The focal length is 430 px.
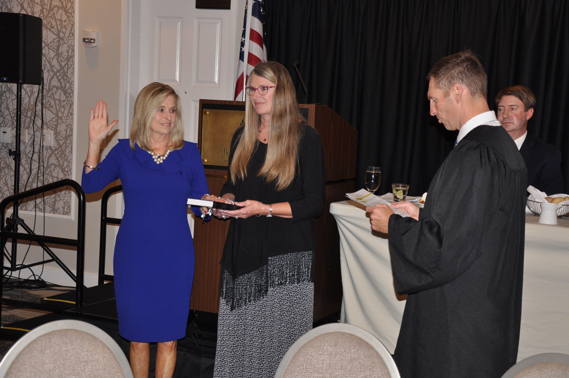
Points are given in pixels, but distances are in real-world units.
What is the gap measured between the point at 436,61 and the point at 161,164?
2.80 m

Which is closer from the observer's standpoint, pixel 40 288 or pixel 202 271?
pixel 202 271

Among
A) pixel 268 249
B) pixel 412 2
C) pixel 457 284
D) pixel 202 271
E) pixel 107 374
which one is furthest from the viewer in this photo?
pixel 412 2

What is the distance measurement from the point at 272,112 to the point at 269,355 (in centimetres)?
116

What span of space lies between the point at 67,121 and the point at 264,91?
131 inches

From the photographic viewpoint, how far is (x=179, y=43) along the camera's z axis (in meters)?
4.42

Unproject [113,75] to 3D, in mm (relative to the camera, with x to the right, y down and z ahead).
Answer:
(-1713, -1138, 4363)

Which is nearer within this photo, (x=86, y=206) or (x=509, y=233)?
(x=509, y=233)

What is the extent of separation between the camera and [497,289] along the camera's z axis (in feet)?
4.54

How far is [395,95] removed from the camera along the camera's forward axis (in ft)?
13.2

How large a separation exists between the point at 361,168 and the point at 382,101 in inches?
26.1

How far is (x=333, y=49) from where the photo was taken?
4.21 meters

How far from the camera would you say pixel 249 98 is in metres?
2.17

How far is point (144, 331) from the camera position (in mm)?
2049

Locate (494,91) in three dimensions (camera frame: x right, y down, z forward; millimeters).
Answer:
(1825, -850, 3771)

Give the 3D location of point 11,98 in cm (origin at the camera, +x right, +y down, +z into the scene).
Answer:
(-299, -99, 476)

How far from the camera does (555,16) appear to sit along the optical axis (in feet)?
11.8

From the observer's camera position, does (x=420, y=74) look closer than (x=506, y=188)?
No

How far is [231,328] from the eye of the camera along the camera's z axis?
2066 mm

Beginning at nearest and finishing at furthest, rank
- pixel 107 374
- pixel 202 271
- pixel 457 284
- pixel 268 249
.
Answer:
1. pixel 107 374
2. pixel 457 284
3. pixel 268 249
4. pixel 202 271

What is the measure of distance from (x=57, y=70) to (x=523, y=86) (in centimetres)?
446

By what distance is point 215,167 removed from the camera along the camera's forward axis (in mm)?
2881

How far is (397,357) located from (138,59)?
3978mm
